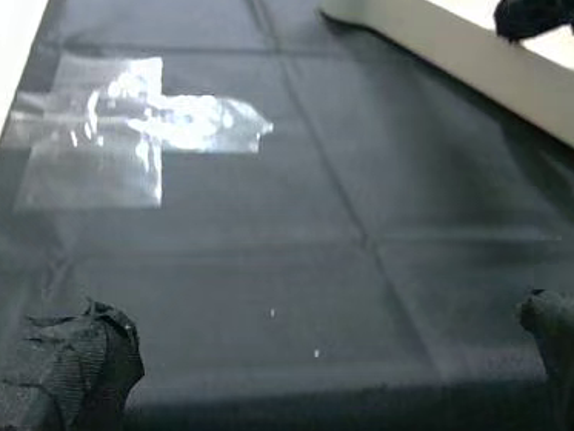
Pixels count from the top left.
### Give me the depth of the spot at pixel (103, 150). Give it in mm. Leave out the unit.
312

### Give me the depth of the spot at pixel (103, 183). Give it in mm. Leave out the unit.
289

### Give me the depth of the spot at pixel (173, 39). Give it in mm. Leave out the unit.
435

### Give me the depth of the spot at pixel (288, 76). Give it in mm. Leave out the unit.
406

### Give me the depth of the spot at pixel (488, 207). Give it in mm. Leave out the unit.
305

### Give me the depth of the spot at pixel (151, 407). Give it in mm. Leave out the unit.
194

